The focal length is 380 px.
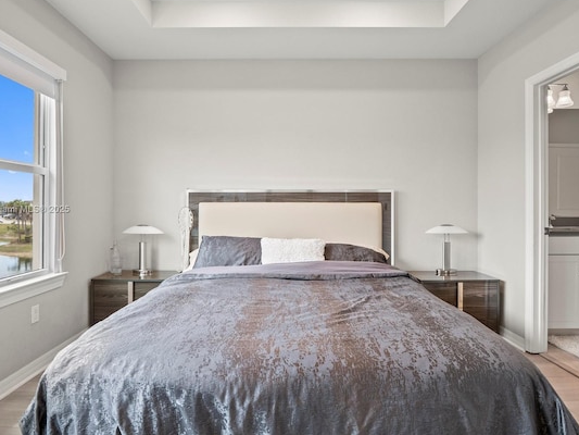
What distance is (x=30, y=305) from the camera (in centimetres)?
252

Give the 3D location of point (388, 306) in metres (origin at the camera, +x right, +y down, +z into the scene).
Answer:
(0.49, 0.44, 1.95)

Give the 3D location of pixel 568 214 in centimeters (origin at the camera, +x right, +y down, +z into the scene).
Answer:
(290, -3, 409)

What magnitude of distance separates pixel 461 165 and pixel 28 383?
12.8 feet

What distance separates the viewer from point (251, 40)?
3.21 metres

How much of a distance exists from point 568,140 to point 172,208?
4.10 meters

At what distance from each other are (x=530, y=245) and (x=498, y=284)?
0.50 metres

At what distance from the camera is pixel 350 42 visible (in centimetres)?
327

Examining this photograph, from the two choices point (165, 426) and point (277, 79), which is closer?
point (165, 426)

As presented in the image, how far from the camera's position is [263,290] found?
2255 millimetres

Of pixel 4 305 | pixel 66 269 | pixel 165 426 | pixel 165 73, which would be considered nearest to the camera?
pixel 165 426

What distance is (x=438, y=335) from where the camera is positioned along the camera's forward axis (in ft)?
5.05

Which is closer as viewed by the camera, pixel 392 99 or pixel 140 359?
pixel 140 359

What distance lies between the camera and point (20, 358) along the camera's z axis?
7.95ft

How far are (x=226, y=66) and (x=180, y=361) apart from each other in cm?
302

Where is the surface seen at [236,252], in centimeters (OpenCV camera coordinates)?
(-43, 28, 311)

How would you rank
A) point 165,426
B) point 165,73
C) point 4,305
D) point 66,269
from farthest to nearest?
point 165,73 → point 66,269 → point 4,305 → point 165,426

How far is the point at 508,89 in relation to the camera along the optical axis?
3.23m

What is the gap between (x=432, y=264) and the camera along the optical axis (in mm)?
3753

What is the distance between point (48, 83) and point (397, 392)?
2.91 meters

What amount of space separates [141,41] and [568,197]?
4.44 m

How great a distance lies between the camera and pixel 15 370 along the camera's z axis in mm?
2385
